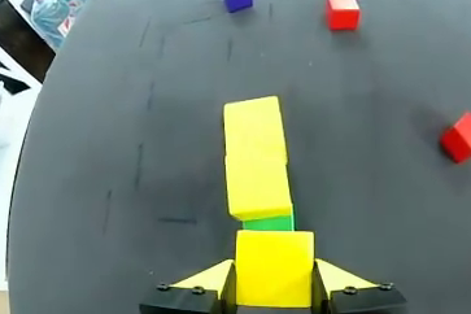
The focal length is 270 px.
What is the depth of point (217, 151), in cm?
23.8
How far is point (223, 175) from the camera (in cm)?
23.0
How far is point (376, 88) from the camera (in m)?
0.25
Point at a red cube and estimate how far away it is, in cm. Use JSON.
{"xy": [463, 140], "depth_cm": 19.5}
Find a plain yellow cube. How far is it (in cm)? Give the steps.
Location: (256, 181)
Opposite edges: (256, 157), (261, 218)
Size in pixels = sqrt((261 - 256)**2 + (218 - 157)**2) = 61 px
Real size ~ 3.0 cm
Distance from the camera = focal length * real size / size in pixels = 270 * 3.0 / 61 = 13.3 cm
